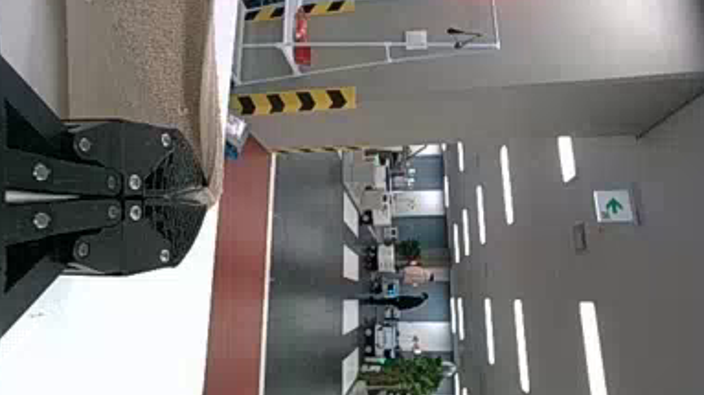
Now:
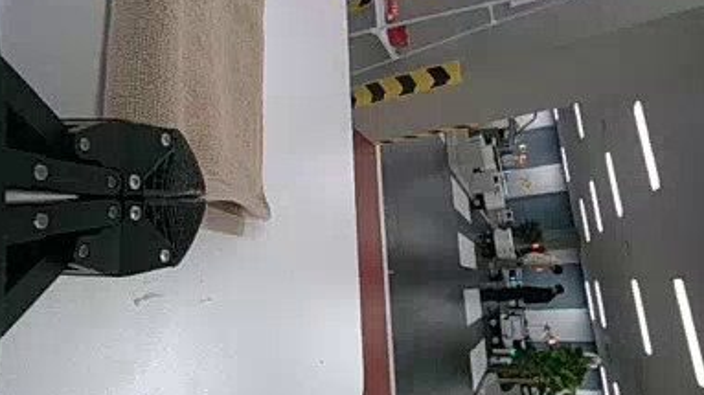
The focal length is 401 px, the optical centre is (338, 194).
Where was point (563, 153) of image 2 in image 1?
[446, 181]
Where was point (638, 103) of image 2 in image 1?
[504, 148]
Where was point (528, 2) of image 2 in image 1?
[420, 49]
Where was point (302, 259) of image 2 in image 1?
[147, 277]
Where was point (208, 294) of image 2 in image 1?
[36, 310]
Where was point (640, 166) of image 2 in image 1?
[501, 201]
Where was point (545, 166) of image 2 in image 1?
[429, 190]
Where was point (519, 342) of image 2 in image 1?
[389, 351]
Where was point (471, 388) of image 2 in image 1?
[340, 394]
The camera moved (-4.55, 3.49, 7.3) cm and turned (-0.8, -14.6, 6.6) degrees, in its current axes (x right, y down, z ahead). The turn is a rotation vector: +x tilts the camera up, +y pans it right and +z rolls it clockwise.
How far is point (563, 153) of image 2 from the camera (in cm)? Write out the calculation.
In image 1: (446, 181)
Lens distortion: small
Corrected for the turn = (446, 181) rotated by (0.8, 14.6, -6.6) degrees = (563, 154)
Disparity in y = 154 - 153 = 1 px, too small to triangulate
Depth by eye ≈ 1186.7 cm
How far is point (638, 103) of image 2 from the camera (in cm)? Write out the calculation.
In image 1: (504, 148)
Lens distortion: small
Corrected for the turn = (504, 148) rotated by (0.8, 14.6, -6.6) degrees = (633, 106)
Disparity in x = 633 - 638 = -5 px, too small to triangulate
Depth by eye ≈ 550.7 cm
